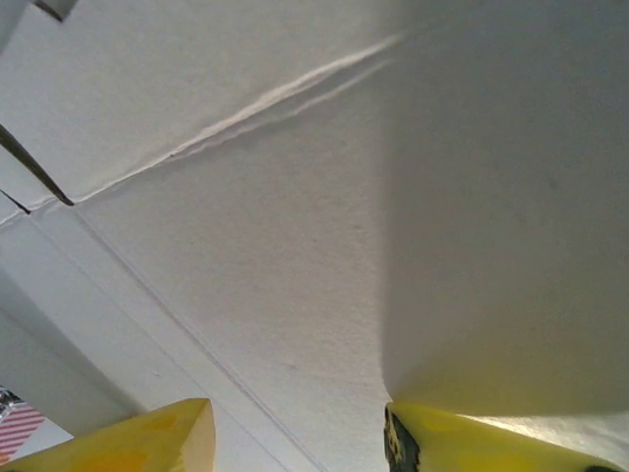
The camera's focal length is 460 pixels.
i need the depth for the spot at pixel (x=165, y=464)
Report lengths in inches.
Answer: 2.5 in
i need the depth for the spot at pixel (x=521, y=422)
Report lengths in inches.
Answer: 3.1 in
i need the depth for the spot at pixel (x=391, y=319)
Report lengths in inches.
Answer: 3.0 in
i need the depth for the spot at pixel (x=282, y=121)
Report lengths in inches.
Answer: 2.3 in
i need the depth for the spot at pixel (x=186, y=81)
Report lengths in inches.
Answer: 2.4 in
